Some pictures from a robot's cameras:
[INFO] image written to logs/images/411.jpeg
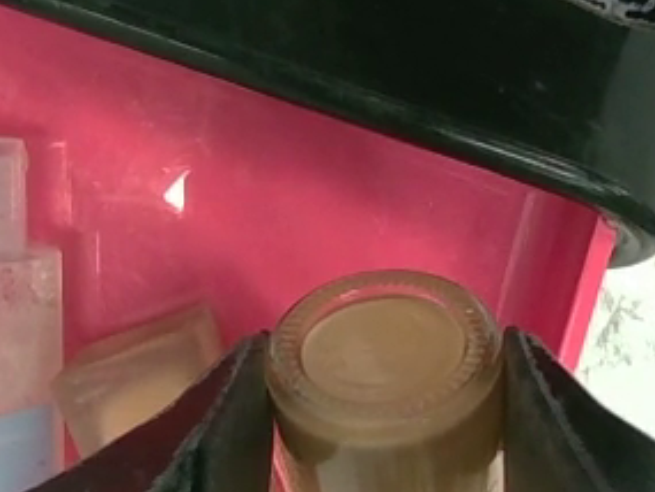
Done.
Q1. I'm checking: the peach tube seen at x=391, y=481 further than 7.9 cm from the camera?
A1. yes

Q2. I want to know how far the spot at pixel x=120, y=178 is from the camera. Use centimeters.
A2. around 21.2 cm

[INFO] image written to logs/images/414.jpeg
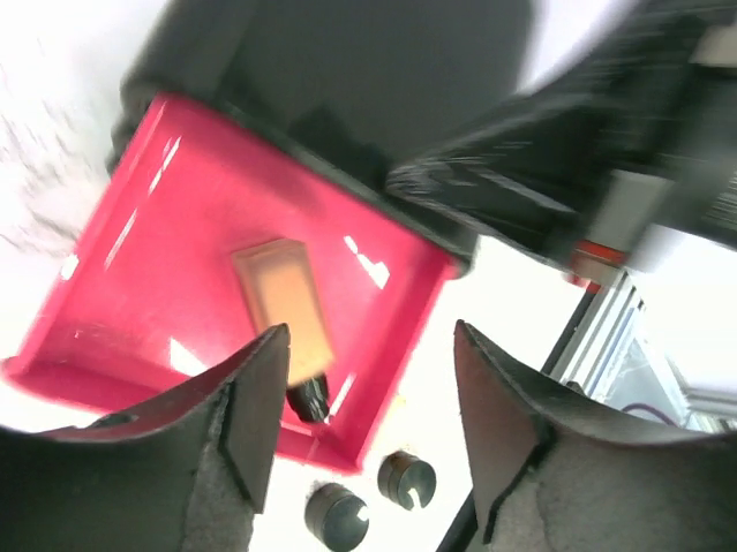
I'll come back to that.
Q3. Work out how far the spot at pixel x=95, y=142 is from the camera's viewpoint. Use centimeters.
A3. around 31.5 cm

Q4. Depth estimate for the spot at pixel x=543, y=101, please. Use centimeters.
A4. around 15.8 cm

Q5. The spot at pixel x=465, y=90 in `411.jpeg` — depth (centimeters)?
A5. around 17.0 cm

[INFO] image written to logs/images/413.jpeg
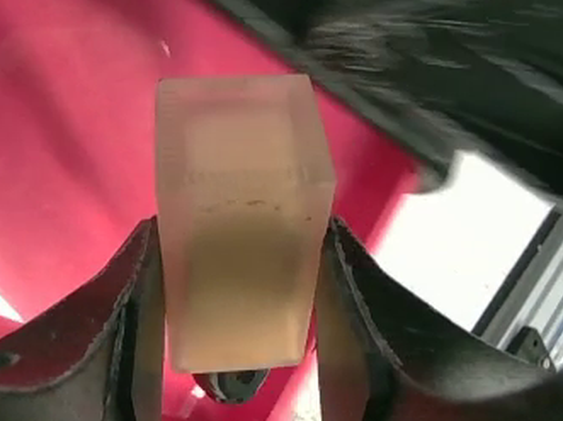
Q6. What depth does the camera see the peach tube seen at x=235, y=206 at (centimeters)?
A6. around 12.4 cm

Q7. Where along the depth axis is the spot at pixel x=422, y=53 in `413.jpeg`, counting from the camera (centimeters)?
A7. around 16.3 cm

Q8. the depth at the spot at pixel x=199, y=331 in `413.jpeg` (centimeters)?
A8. around 15.0 cm

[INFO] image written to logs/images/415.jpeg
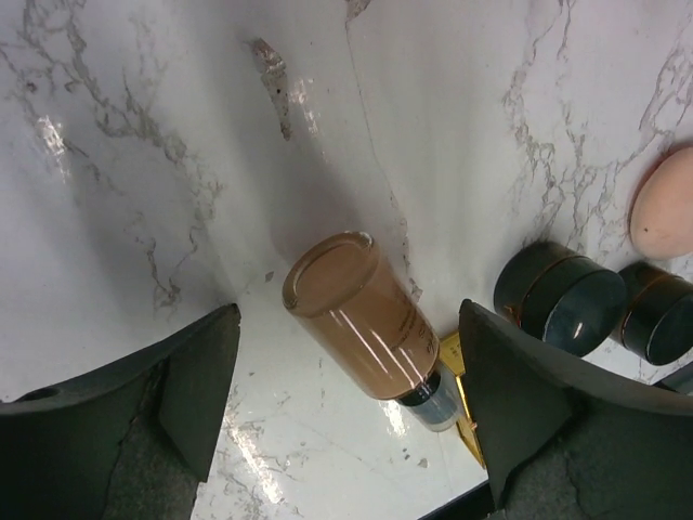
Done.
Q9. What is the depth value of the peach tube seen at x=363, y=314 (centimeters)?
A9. around 12.9 cm

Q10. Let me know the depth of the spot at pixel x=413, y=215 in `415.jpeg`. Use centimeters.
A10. around 16.3 cm

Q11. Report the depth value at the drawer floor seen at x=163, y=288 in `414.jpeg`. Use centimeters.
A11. around 22.4 cm

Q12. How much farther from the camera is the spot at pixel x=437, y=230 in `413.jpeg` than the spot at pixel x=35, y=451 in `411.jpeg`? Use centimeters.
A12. 32.9 cm

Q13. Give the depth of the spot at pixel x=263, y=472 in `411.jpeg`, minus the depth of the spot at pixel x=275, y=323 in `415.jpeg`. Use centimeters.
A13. -2.7 cm

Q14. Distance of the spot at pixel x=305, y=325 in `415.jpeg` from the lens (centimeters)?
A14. around 13.6 cm

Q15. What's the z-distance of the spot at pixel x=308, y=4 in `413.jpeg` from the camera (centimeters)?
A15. around 17.7 cm

